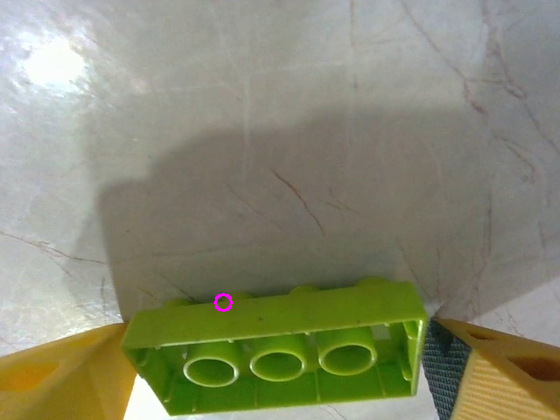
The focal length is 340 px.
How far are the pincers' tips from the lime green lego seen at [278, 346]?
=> 1.9 cm.
